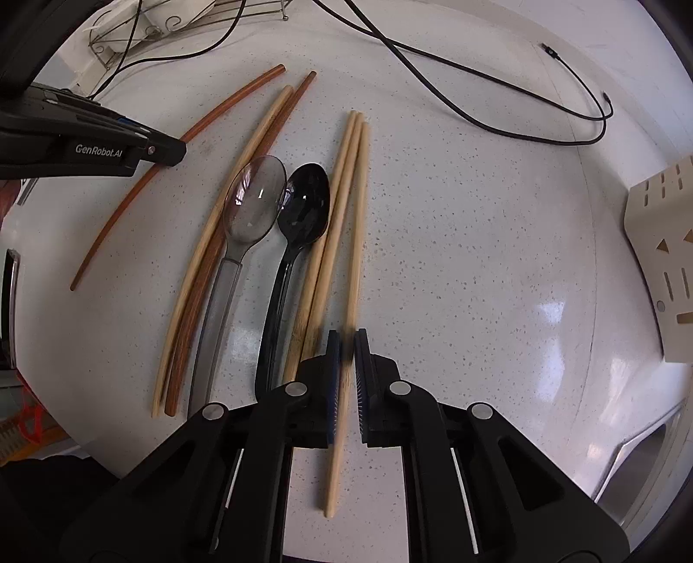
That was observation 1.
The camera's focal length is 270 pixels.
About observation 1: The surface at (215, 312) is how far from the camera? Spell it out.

thirteen centimetres

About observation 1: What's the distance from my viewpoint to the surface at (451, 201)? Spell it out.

fourteen centimetres

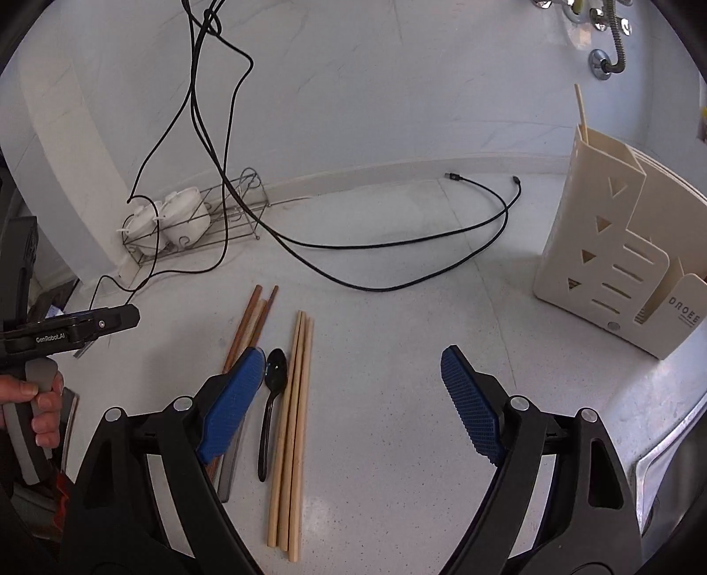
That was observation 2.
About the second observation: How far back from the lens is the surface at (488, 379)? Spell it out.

eight centimetres

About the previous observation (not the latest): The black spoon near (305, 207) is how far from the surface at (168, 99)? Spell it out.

nineteen centimetres

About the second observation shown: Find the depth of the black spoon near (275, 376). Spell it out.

twenty-three centimetres

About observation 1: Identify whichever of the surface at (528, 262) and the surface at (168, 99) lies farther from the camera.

the surface at (168, 99)

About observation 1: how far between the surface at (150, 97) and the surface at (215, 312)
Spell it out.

twenty-three centimetres

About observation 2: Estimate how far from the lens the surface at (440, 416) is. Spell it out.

nineteen centimetres

